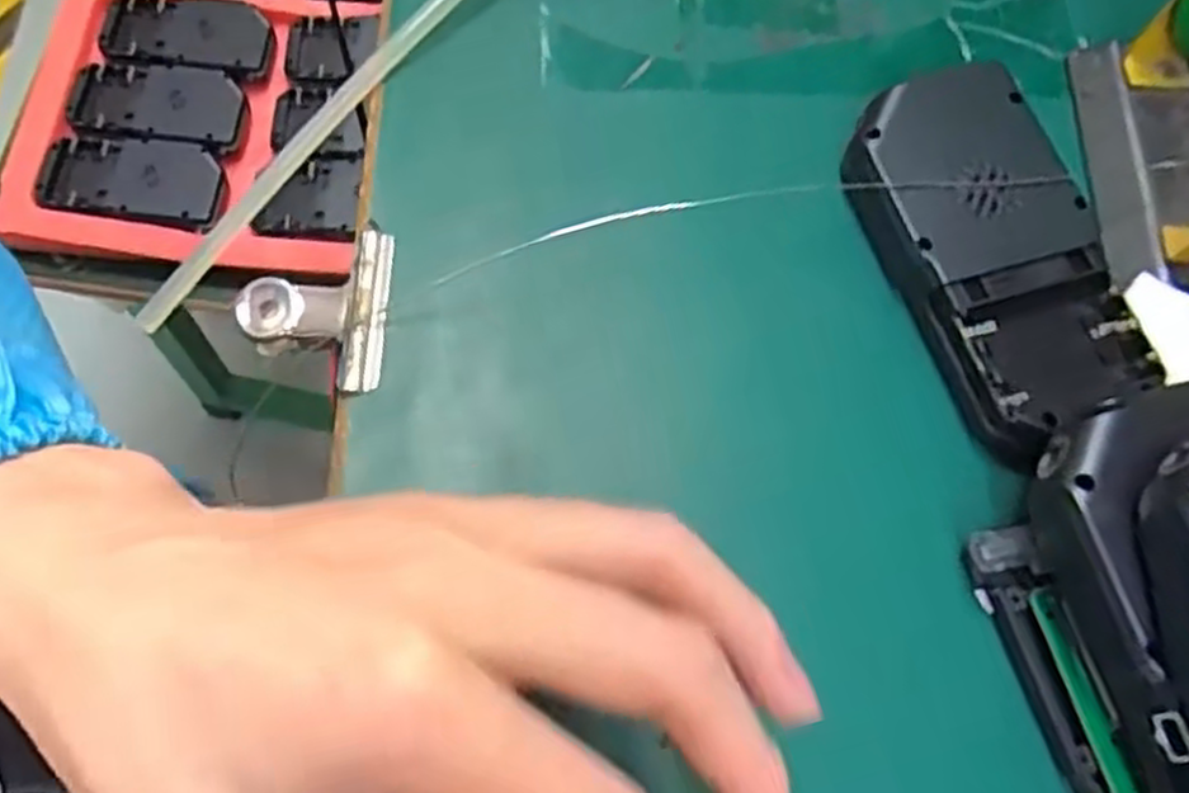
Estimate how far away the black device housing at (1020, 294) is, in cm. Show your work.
Edge pixels: (903, 81), (1085, 416)
Actual size ~ 11.2 cm
Size in pixels = sqrt((1085 - 903)**2 + (416 - 81)**2) = 381 px
Focal length ~ 980 px
Depth = focal length * actual size / size in pixels = 980 * 11.2 / 381 = 28.8 cm
